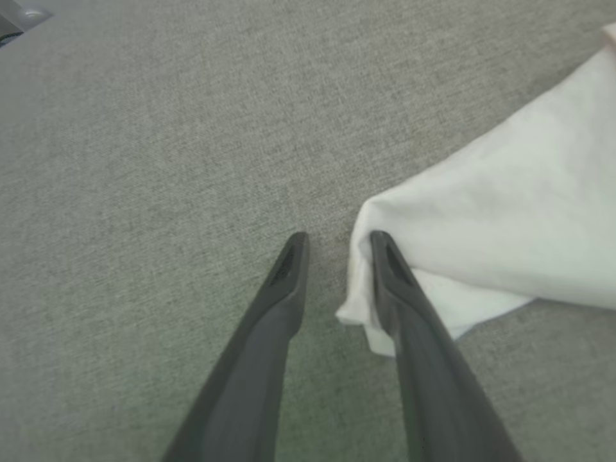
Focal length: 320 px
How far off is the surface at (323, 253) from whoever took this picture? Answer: Its depth is about 10.2 cm.
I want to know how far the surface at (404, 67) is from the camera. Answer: Roughly 11.0 cm.
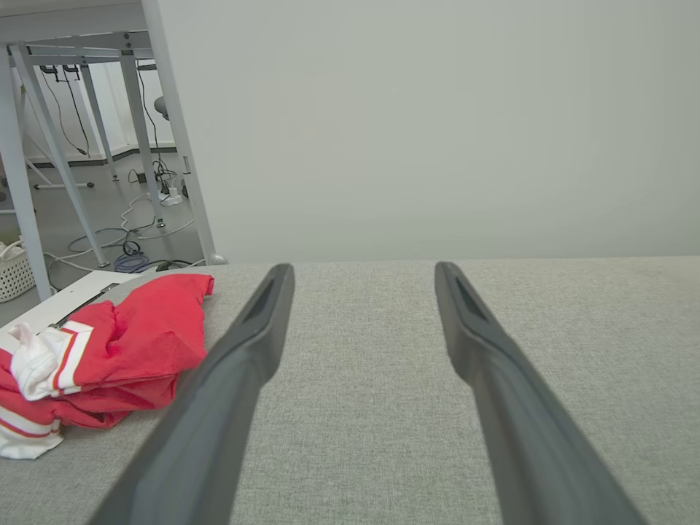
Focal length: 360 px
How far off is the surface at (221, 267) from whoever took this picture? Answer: Its depth is about 50.1 cm.
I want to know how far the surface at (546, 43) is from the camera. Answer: Roughly 52.2 cm.
